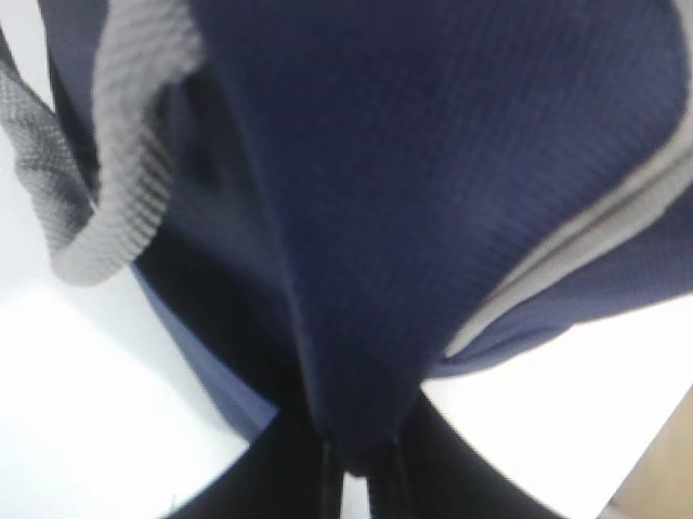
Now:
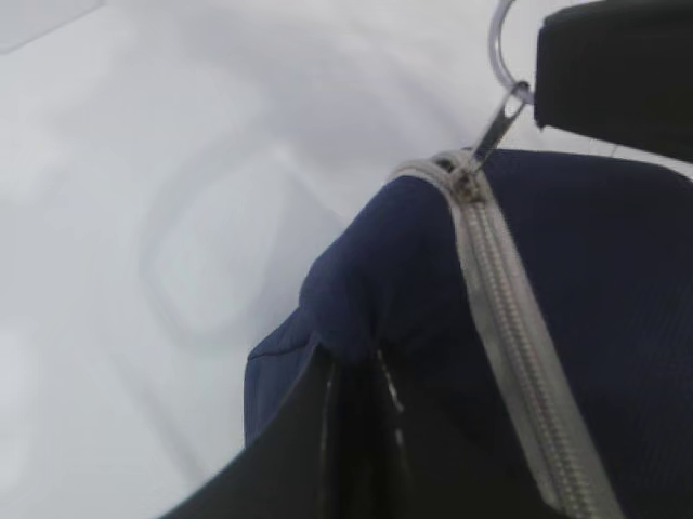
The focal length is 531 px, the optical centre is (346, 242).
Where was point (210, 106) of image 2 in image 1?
out of view
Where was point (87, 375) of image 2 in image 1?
out of view
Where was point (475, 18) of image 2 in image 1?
out of view
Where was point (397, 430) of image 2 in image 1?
on the gripper
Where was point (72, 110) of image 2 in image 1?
out of view
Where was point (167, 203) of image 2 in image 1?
out of view
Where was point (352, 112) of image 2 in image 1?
out of view
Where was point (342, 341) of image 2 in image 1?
moved
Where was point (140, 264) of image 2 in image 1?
out of view
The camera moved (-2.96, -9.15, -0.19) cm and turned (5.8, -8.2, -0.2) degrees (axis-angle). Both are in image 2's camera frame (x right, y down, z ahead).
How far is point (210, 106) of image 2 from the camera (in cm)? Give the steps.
Same point in image 1: out of view, so can't triangulate
Depth ≈ 33.4 cm
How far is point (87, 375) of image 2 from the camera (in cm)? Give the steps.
Same point in image 1: out of view, so can't triangulate
Depth ≈ 26.8 cm
